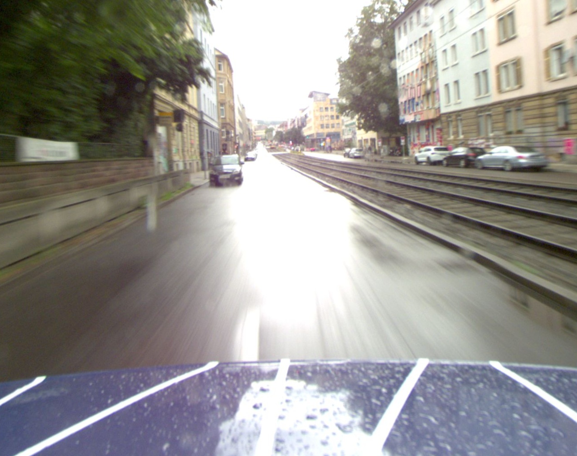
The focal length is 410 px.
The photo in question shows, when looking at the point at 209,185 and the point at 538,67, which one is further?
the point at 538,67

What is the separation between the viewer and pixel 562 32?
2170 cm

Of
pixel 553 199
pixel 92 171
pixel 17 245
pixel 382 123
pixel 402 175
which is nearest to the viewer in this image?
pixel 17 245

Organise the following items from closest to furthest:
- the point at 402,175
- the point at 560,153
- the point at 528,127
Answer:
the point at 402,175, the point at 560,153, the point at 528,127

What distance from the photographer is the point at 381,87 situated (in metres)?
54.7

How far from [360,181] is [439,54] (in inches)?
1106

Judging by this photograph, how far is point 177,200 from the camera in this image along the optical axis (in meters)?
14.4

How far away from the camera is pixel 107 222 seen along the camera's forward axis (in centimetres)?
895

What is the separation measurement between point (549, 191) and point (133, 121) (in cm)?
1555

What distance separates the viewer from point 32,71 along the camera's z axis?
1142cm

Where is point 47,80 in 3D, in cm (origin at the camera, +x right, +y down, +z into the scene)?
(-743, -454, 1191)

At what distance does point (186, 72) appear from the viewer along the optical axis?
53.0ft

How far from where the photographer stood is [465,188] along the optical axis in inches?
479

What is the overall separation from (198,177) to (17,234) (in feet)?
64.4

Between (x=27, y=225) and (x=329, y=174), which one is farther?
(x=329, y=174)

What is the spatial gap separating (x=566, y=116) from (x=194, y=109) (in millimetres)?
25299

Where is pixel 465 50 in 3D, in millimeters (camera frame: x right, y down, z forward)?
(14705, -14622, 31799)

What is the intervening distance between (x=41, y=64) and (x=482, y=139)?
30561 millimetres

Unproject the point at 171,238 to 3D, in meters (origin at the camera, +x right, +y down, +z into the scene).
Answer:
(-2.38, 0.17, 8.41)

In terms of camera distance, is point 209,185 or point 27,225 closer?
point 27,225

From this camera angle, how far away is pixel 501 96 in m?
28.1

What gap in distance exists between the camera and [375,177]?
58.8ft

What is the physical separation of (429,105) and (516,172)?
104ft
